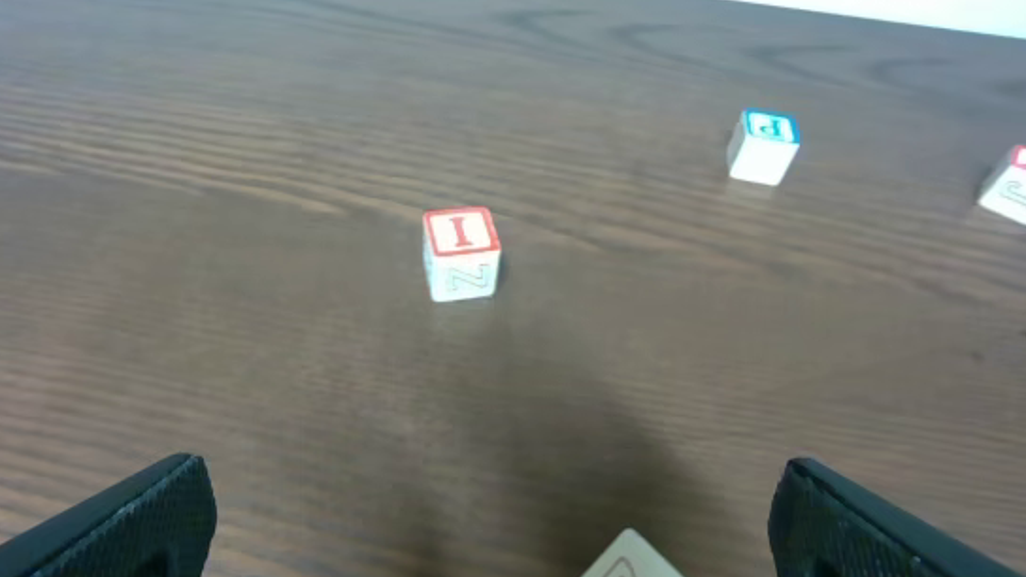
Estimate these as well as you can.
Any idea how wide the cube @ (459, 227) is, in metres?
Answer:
0.033 m
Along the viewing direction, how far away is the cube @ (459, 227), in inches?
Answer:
10.9 in
